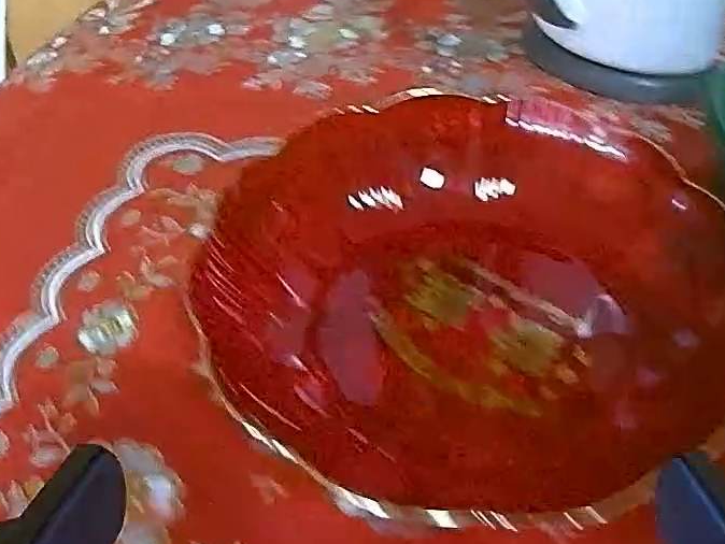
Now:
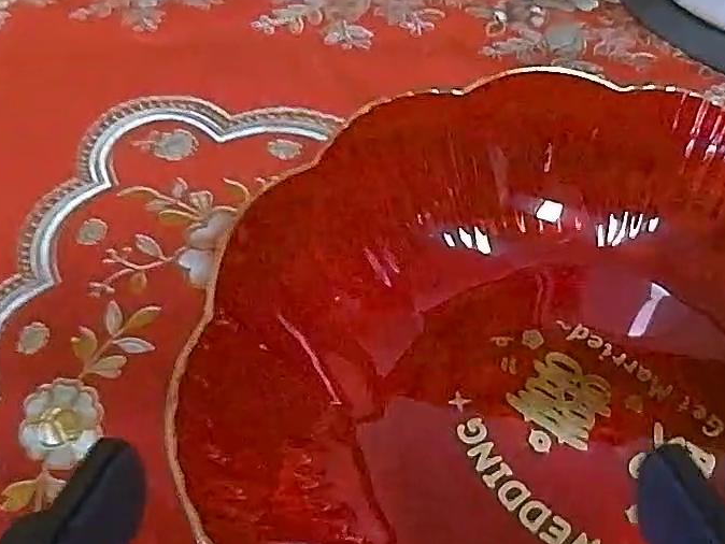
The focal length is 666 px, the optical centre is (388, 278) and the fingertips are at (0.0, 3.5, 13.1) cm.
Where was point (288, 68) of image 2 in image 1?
[268, 112]
